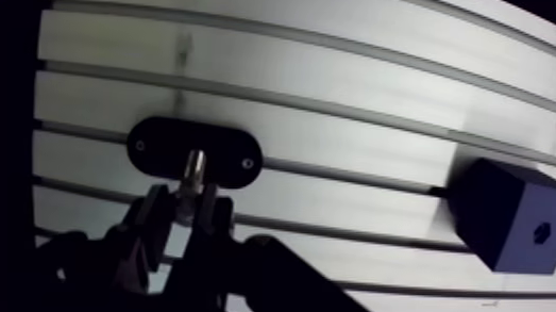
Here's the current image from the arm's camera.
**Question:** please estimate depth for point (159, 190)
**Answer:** 165 mm

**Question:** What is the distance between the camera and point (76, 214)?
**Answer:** 317 mm

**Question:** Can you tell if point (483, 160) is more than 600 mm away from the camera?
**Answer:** no

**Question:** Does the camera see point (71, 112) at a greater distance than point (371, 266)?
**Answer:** no

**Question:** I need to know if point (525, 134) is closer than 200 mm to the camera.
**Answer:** no

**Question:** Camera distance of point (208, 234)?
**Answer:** 132 mm

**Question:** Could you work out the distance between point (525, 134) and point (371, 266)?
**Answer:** 187 mm

